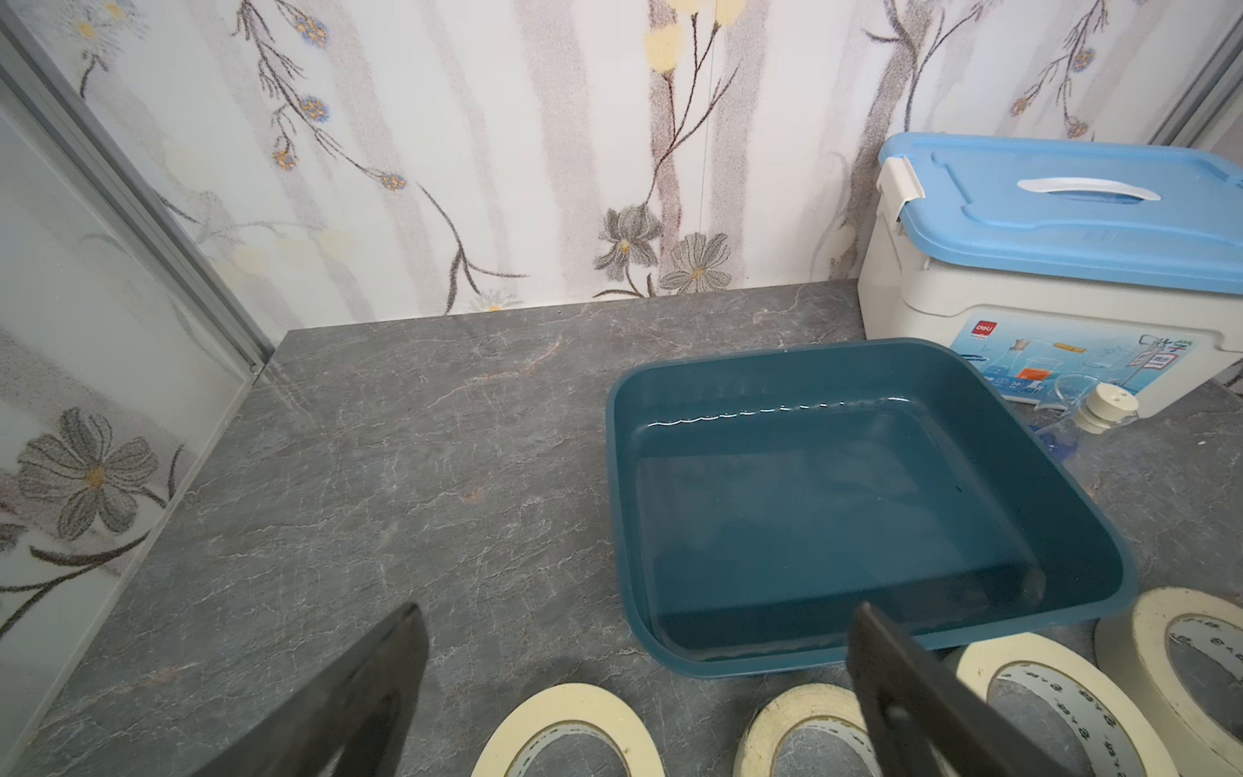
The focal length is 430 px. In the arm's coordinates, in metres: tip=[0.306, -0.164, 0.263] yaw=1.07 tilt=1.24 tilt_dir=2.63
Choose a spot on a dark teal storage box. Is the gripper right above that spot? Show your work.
Dark teal storage box: at (619, 416)
Where the gripper would land: (629, 759)
Gap right in the picture ≈ -0.009 m
Gap up in the picture ≈ 0.227 m
Picture right, in the arm's axes = (cos(yaw), sin(yaw)) = (cos(1.07), sin(1.07)) = (0.480, 0.877)
Picture up, in the arm's axes = (-sin(yaw), cos(yaw)) = (-0.877, 0.480)
Move = gap right * picture right + gap up * picture up = -0.009 * (0.480, 0.877) + 0.227 * (-0.877, 0.480) = (-0.203, 0.101) m
Goal = tip + move = (0.306, -0.164) + (-0.203, 0.101) = (0.103, -0.063) m
Length of the move = sqrt((-0.203)^2 + 0.101^2) = 0.227 m
Lined up (within 0.02 m)? 0.227 >= 0.02, so no
